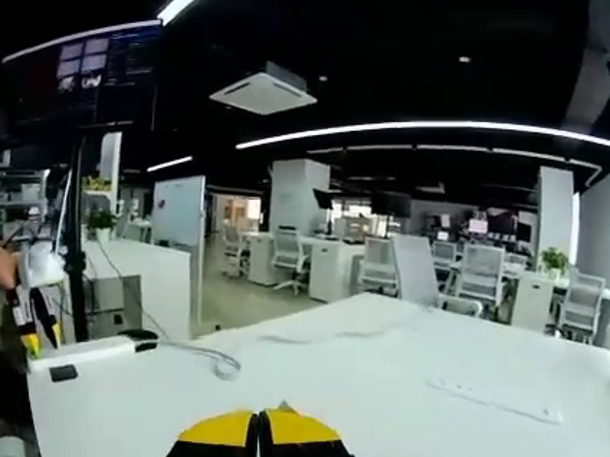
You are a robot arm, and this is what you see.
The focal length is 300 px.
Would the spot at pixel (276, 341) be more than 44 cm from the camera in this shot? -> Yes
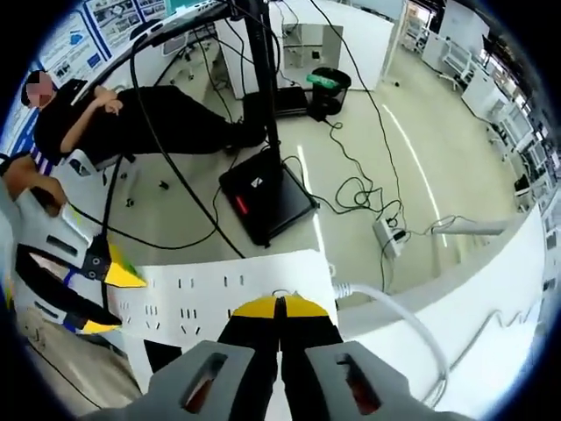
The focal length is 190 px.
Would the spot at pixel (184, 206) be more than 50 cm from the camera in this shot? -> Yes
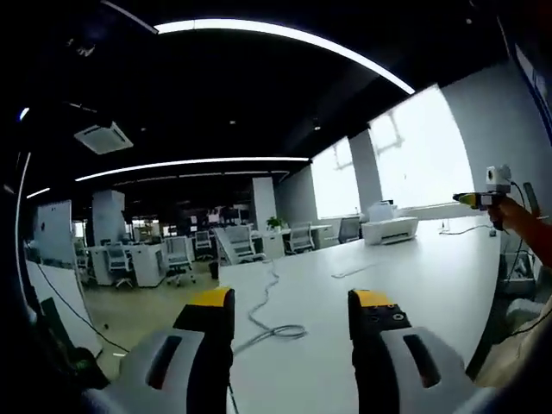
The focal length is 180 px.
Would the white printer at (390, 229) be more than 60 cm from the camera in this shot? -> Yes
